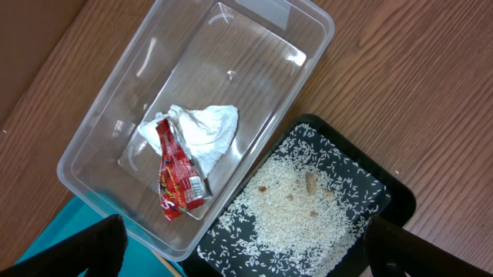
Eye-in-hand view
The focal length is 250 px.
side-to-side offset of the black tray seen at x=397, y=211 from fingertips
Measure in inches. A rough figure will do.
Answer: right: 8 inches
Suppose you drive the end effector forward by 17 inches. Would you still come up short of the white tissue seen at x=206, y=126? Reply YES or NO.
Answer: NO
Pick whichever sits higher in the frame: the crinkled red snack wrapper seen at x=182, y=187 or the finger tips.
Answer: the crinkled red snack wrapper seen at x=182, y=187
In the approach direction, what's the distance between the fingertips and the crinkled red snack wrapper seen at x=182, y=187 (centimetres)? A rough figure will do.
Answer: roughly 21 centimetres
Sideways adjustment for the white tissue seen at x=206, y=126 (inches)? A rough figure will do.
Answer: left: 2 inches
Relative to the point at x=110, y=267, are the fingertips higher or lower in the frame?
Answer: higher
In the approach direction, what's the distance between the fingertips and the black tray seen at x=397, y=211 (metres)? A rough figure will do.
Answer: roughly 0.18 metres
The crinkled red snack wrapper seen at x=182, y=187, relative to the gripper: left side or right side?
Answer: left
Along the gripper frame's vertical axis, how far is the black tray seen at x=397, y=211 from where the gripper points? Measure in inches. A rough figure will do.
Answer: down: 6 inches
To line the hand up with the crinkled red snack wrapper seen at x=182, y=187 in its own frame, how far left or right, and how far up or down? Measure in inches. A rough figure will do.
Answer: left: 3 inches / down: 5 inches
